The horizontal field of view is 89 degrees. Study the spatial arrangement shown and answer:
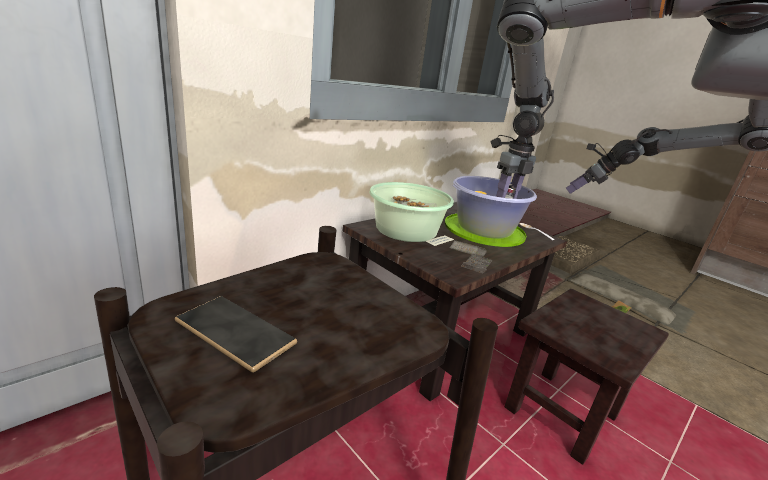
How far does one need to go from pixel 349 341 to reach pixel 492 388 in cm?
74.4

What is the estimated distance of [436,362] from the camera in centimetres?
58.9

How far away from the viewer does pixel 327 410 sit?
43.6 centimetres

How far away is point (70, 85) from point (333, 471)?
2.921ft

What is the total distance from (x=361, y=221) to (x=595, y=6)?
2.462ft

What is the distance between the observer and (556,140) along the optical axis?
3022 millimetres

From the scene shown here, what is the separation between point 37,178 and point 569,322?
1.144 metres

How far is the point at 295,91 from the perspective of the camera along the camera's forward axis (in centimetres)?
90.4

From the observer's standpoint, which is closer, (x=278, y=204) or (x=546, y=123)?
(x=278, y=204)

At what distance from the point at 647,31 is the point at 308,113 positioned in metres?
2.606

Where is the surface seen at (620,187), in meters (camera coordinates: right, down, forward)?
(1.659, -0.368, 2.761)

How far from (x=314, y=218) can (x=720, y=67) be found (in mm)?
914

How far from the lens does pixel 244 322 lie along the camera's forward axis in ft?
1.709

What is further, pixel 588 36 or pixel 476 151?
pixel 588 36

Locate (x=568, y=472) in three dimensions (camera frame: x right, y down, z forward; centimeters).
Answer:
(42.0, 52.9, 89.6)

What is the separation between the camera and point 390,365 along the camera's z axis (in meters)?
0.491

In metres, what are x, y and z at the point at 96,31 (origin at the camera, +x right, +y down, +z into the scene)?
(-0.505, -0.366, 0.691)

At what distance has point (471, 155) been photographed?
147.0 cm

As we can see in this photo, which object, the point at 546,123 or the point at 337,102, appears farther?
the point at 546,123

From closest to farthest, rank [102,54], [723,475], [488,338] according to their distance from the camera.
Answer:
[488,338] < [102,54] < [723,475]

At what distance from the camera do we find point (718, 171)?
2360 millimetres

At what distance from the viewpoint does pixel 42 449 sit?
2.620ft

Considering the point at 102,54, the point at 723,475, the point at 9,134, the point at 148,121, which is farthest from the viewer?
the point at 723,475
